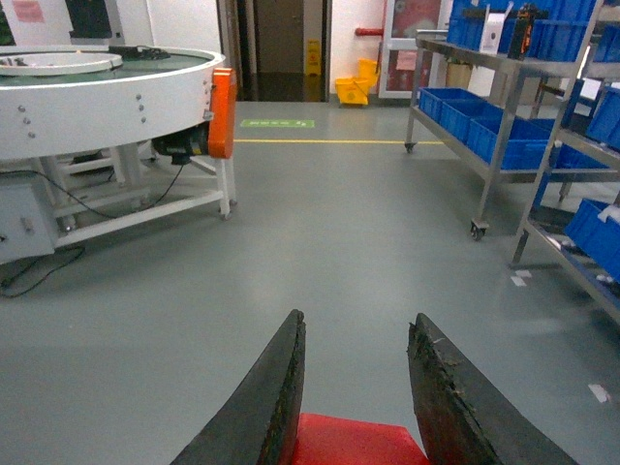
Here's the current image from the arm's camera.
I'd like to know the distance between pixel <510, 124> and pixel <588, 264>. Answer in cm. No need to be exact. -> Approximately 71 centimeters.
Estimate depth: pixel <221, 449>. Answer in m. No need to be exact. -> It's about 0.06 meters away.
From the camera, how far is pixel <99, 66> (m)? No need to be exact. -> 1.92 meters, roughly.
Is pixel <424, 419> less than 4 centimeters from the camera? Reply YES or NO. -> NO.
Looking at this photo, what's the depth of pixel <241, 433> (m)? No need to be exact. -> It's about 0.06 meters away.
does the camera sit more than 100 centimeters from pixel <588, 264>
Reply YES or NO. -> YES.
